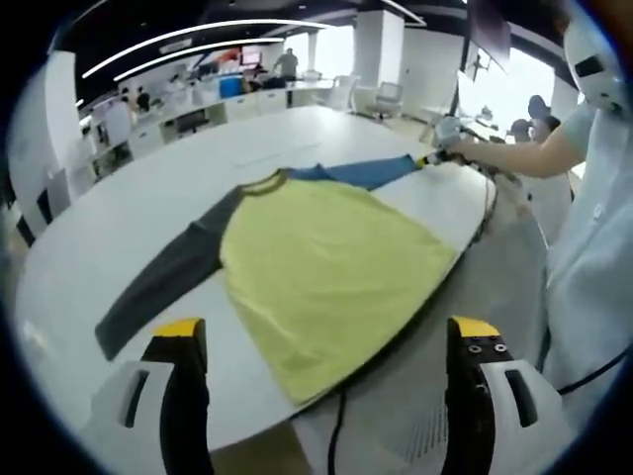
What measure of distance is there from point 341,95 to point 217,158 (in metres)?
2.26

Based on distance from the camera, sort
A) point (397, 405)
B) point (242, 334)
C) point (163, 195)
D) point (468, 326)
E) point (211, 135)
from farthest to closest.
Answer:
point (211, 135), point (163, 195), point (242, 334), point (397, 405), point (468, 326)

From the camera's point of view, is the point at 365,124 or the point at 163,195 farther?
the point at 365,124

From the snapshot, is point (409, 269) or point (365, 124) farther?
point (365, 124)

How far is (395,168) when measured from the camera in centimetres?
57.6

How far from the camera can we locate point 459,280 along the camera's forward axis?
311 mm

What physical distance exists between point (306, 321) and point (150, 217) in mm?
461

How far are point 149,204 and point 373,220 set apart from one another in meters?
0.58

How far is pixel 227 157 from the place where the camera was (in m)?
0.61

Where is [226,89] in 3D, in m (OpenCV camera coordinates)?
(-1.139, -1.663, 1.829)

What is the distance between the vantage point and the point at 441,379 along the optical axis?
0.20 metres

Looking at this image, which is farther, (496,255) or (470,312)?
(496,255)

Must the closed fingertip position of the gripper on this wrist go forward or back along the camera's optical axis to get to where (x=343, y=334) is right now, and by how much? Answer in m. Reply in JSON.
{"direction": "forward", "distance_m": 0.122}

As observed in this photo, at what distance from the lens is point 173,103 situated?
1.47 m

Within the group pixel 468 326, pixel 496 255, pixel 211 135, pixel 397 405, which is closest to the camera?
pixel 468 326

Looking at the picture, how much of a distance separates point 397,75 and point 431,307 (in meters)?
5.01

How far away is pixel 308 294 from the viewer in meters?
0.29

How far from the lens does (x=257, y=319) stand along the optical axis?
0.25 metres

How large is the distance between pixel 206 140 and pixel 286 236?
0.74m

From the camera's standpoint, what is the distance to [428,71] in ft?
10.98

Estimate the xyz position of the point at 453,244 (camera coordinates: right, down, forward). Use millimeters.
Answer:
(260, 25, 368)

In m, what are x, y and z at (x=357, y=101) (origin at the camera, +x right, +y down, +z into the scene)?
(0.603, -2.418, 3.305)

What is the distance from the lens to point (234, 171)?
0.54 meters

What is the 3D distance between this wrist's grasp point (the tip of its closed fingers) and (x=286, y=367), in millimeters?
146

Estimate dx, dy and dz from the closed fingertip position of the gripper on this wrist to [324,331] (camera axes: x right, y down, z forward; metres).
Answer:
(0.003, 0.076, 0.125)

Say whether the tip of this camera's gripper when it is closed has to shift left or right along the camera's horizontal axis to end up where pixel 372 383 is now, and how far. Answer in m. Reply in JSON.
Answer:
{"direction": "right", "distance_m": 0.060}

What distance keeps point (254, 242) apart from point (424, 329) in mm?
307
